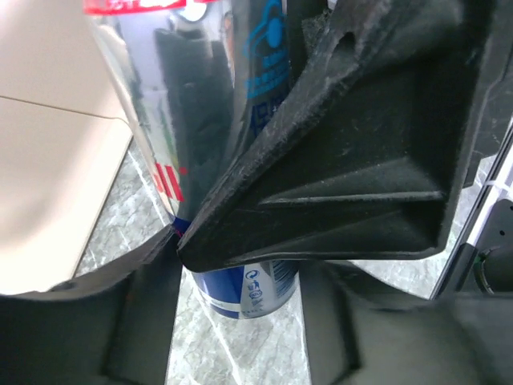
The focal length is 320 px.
The gripper must shift which way to line up with the can at pixel 184,63, left or right?

left

Give me the depth of the can at pixel 184,63.

about 7.5 cm

